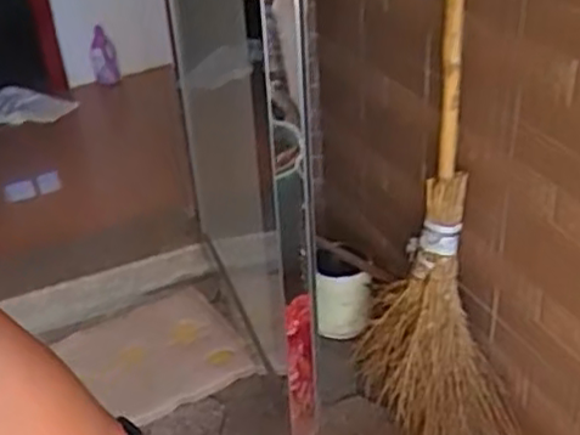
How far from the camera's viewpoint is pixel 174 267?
6.591ft

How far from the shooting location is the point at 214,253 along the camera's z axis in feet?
6.395

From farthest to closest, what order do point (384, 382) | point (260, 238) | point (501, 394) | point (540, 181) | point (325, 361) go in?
point (260, 238) → point (325, 361) → point (384, 382) → point (501, 394) → point (540, 181)

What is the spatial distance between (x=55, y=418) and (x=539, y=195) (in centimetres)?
99.0

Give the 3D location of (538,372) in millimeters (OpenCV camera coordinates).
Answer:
(408, 258, 1326)

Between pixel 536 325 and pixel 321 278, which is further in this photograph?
pixel 321 278

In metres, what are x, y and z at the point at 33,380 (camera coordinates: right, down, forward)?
(-0.129, 0.083, 0.382)

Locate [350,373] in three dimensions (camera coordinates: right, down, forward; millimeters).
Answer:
(129, 337, 1686)

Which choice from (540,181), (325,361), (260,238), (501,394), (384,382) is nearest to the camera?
(540,181)

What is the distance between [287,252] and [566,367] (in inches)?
30.87

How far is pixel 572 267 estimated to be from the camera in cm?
119.2

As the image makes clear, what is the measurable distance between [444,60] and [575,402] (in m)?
0.570

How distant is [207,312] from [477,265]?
747 mm

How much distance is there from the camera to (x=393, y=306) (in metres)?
1.524

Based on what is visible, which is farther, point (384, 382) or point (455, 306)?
point (384, 382)

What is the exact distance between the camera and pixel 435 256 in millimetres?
1412

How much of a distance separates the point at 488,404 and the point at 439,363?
0.108 metres

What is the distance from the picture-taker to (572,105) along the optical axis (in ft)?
3.477

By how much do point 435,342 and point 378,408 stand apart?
0.239 metres

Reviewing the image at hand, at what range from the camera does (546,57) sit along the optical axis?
1063 mm

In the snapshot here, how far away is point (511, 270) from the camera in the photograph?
133.1 centimetres

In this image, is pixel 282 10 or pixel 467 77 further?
pixel 282 10

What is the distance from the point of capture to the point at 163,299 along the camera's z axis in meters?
1.937
